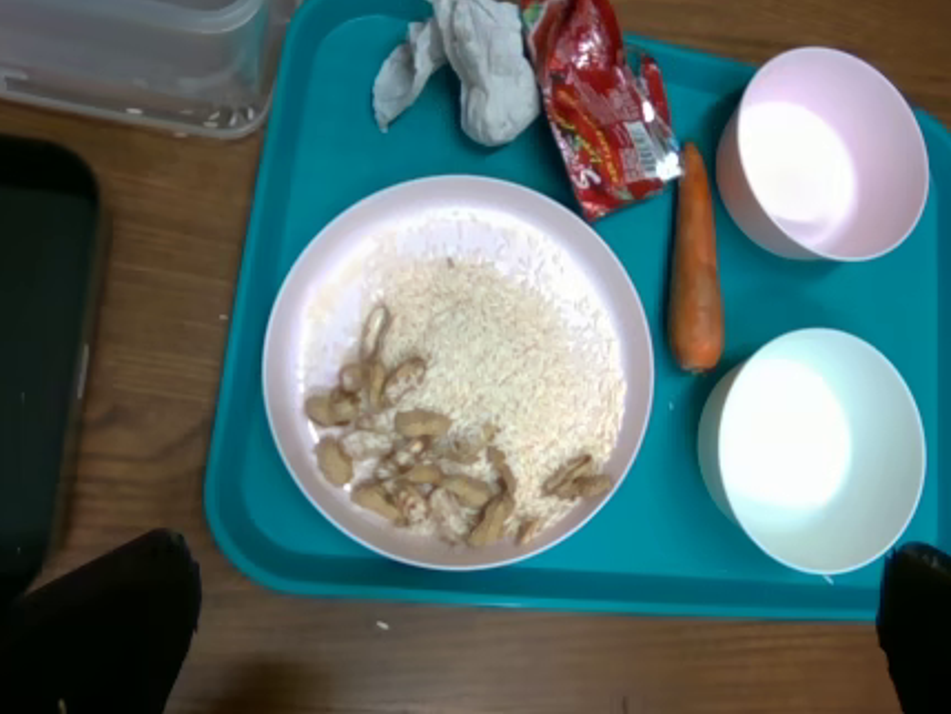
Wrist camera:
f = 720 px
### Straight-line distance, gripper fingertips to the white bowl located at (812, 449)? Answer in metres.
It's 0.338 m.

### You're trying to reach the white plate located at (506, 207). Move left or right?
Left for the white plate located at (506, 207).

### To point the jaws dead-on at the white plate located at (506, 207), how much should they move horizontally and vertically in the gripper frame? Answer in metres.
Move the gripper 0.017 m to the left and 0.038 m down.

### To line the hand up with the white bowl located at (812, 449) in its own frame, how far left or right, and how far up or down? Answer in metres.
The in-plane displacement from the gripper axis to the white bowl located at (812, 449) amounts to 0.150 m to the right and 0.168 m down.

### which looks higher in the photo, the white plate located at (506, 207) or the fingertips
The white plate located at (506, 207) is higher in the photo.

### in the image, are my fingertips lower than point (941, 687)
No.

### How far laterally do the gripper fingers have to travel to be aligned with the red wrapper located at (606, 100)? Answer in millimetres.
Something like 35 mm to the right.

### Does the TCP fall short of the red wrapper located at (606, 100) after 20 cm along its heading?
Yes

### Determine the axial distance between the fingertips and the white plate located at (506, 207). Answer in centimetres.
Approx. 28.0 cm.

